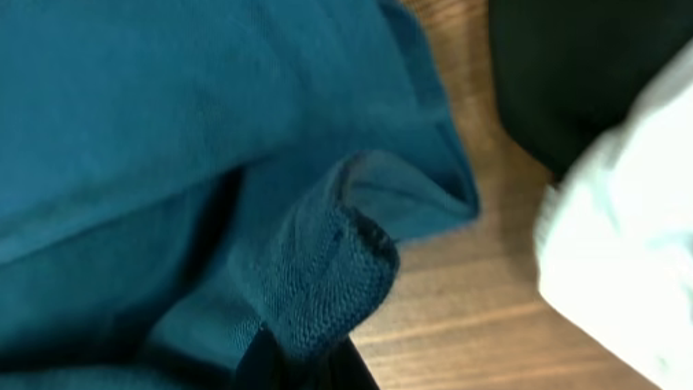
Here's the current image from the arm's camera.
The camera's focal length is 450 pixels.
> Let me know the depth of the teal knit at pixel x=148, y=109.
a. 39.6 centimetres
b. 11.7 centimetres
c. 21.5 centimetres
c. 21.5 centimetres
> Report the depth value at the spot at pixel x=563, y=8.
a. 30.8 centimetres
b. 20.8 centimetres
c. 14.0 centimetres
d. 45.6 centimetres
c. 14.0 centimetres
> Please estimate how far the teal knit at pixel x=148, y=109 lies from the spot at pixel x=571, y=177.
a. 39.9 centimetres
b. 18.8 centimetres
b. 18.8 centimetres
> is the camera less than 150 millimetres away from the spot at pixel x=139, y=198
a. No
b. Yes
a. No
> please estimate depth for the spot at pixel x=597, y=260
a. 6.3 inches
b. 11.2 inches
a. 6.3 inches
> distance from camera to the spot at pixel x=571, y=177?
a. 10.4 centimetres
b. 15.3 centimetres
b. 15.3 centimetres
